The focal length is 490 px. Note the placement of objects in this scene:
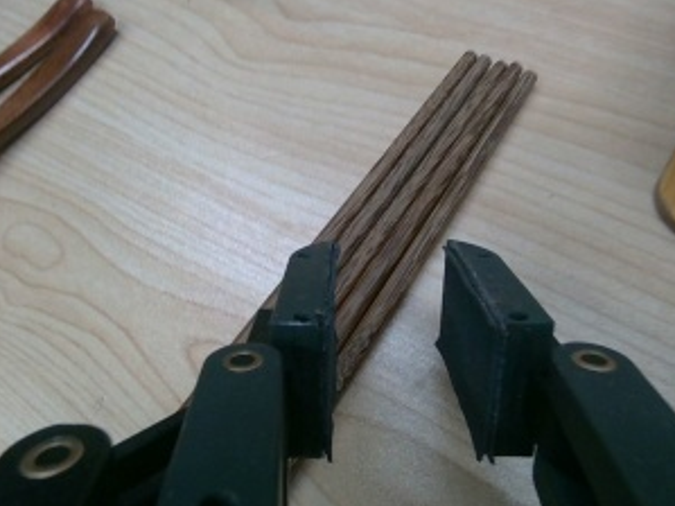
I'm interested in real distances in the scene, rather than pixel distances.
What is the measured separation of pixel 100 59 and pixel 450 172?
0.14 metres

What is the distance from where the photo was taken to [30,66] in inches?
7.49

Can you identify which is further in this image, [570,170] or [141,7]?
[141,7]

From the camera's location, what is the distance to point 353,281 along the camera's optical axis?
0.419ft

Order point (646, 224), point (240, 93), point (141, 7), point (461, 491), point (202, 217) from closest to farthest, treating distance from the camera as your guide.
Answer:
1. point (461, 491)
2. point (646, 224)
3. point (202, 217)
4. point (240, 93)
5. point (141, 7)

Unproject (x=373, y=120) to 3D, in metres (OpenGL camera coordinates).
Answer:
(0.012, 0.042, -0.156)

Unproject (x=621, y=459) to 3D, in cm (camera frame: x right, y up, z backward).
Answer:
(3.0, -2.2, -5.1)

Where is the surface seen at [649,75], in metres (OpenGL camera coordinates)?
(0.097, 0.055, -0.148)

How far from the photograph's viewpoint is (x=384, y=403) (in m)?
0.12

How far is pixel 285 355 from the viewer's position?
7.3cm

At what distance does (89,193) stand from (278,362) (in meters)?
0.12

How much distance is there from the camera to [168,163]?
16.1cm

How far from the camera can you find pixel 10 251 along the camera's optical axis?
0.15m

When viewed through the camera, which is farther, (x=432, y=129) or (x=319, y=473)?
(x=432, y=129)

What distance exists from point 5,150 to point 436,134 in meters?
0.15

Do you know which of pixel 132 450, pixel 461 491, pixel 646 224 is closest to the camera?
pixel 132 450

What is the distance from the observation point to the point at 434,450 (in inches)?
4.34

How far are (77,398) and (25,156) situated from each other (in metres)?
0.09

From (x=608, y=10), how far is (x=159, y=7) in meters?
0.17

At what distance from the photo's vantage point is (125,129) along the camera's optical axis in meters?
0.17

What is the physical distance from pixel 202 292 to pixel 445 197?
7.3 centimetres

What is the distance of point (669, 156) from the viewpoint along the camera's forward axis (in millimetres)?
134

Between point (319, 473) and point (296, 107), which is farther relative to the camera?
point (296, 107)
